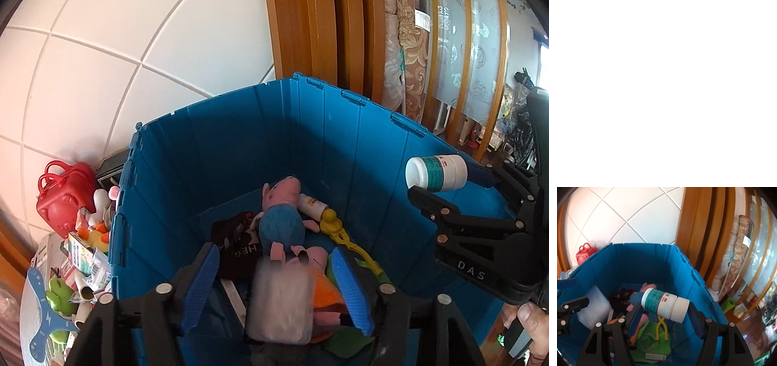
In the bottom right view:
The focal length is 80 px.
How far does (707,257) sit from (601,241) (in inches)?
40.03

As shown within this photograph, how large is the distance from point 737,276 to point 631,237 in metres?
1.260

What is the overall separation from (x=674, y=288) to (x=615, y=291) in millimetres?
367

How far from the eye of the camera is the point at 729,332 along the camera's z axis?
4.9 centimetres

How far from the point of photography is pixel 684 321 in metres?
0.231

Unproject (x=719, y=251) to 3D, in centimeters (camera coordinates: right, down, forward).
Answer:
(49.3, -27.2, 62.2)

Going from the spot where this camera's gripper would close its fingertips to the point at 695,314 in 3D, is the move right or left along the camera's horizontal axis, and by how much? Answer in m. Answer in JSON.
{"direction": "right", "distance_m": 0.032}

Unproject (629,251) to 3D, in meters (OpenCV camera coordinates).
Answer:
(-0.217, -0.178, 0.458)

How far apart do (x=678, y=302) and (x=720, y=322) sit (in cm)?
8.9

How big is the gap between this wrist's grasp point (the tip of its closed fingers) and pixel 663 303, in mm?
33

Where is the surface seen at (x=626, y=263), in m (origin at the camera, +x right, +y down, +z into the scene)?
(-0.248, -0.111, 0.497)

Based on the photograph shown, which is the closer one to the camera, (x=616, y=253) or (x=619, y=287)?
(x=616, y=253)

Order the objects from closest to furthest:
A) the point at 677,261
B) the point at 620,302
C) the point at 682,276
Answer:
the point at 682,276
the point at 677,261
the point at 620,302

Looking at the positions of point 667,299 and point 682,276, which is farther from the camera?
point 682,276

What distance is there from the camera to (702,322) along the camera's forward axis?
0.071 m

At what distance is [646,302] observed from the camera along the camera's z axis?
103mm

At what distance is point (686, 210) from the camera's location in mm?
447

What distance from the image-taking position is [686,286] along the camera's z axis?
25.5 cm

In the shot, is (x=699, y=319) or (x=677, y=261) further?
(x=677, y=261)

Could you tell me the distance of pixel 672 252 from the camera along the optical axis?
45.7 centimetres

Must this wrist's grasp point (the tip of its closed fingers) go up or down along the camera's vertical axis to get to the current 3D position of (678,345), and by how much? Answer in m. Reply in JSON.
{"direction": "down", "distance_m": 0.190}

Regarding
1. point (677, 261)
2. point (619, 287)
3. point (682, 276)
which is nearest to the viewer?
point (682, 276)

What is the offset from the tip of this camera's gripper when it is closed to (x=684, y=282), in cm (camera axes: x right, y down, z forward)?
(6.0, -3.1, 13.8)

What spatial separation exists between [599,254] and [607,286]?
176 mm

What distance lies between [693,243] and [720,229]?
0.318 metres

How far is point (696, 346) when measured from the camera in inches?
5.72

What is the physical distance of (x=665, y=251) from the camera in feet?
1.606
